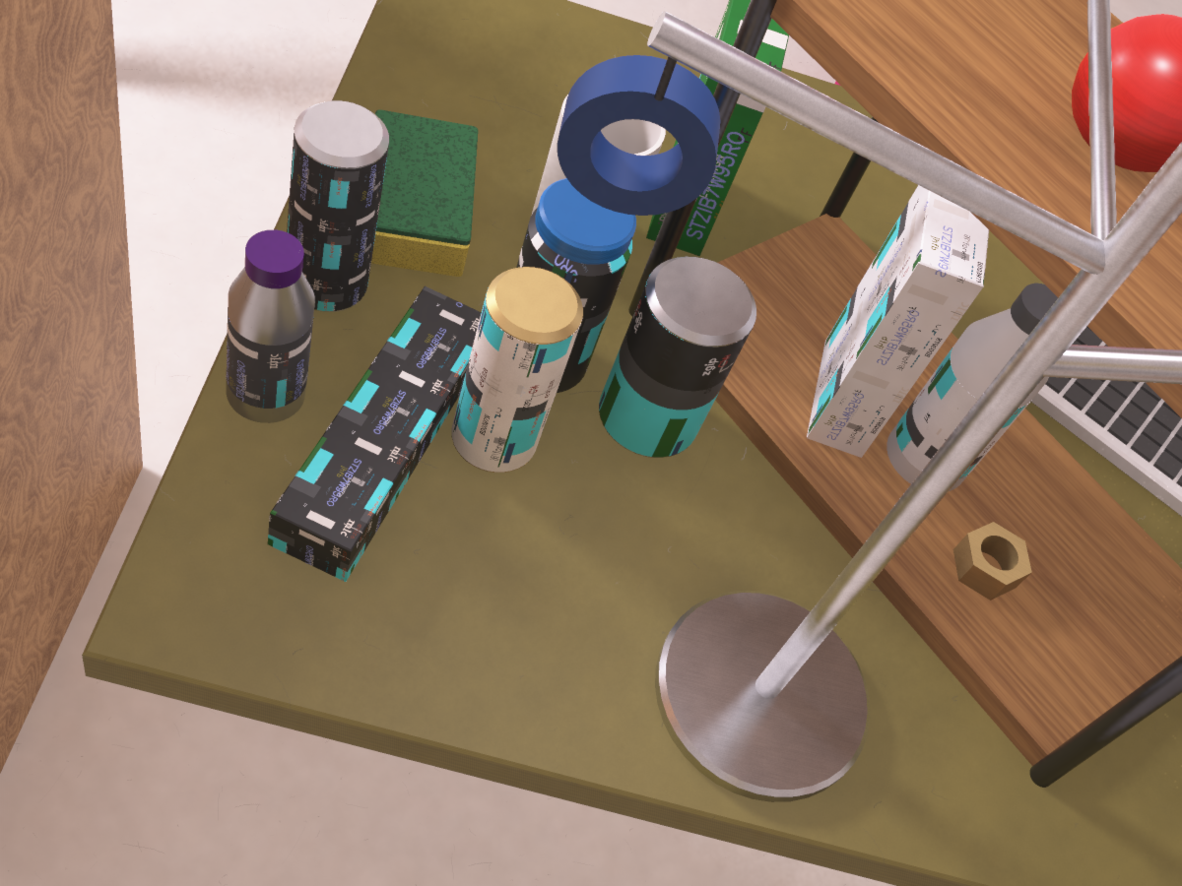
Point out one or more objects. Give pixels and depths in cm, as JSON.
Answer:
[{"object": "nut", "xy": [999, 549], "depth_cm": 82.9}]

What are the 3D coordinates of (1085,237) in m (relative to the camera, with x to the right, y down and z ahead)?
(0.169, -0.070, 0.457)

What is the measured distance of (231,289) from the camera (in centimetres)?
72.3

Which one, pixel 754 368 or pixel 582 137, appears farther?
pixel 754 368

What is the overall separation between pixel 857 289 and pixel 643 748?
329 mm

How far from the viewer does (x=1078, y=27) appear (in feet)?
2.415

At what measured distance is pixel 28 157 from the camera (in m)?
1.087

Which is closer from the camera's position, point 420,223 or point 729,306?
point 729,306

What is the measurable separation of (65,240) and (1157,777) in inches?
39.65

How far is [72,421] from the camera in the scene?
4.623 ft

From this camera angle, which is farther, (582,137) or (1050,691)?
(1050,691)

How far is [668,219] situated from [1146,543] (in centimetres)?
37.8

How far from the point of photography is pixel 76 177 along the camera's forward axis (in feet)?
3.979

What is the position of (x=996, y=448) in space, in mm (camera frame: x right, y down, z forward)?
(270, 4, 890)

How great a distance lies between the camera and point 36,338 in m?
1.229

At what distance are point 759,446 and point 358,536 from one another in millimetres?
278

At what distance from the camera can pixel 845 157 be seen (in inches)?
41.41

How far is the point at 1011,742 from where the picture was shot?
784 millimetres
